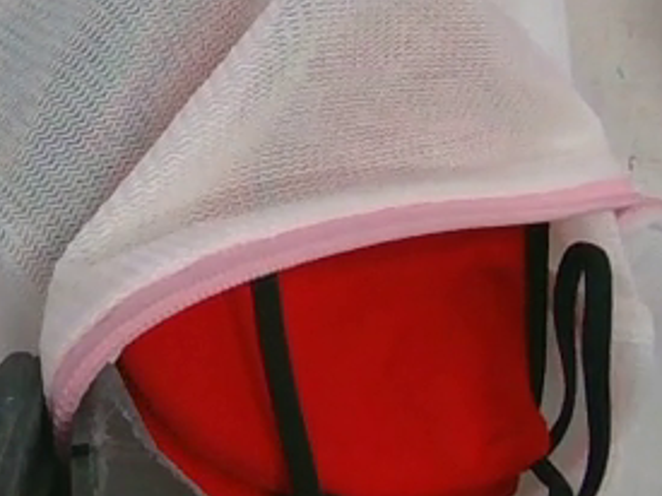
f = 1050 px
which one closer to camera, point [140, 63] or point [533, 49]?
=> point [140, 63]
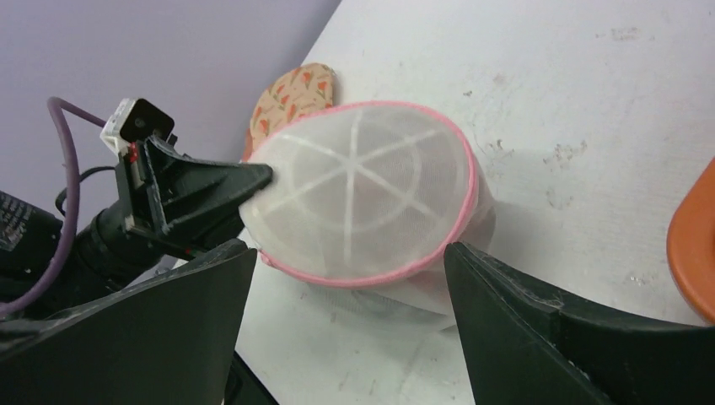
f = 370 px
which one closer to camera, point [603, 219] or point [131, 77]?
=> point [603, 219]
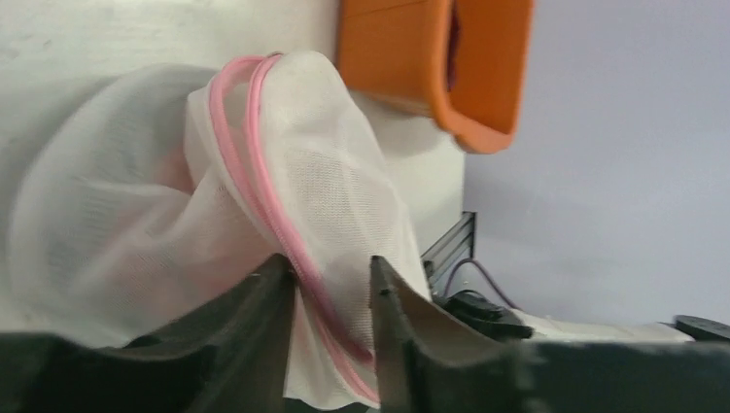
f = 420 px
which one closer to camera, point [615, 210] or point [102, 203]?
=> point [102, 203]
